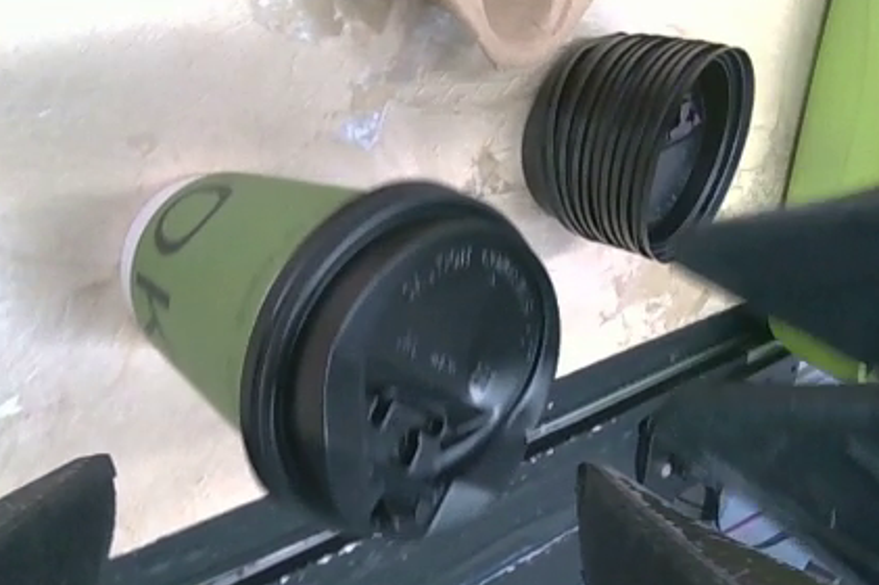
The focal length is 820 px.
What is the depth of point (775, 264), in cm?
21.9
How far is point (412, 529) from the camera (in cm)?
19.6
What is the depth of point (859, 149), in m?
0.483
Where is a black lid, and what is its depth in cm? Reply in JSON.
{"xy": [404, 347], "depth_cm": 18.1}
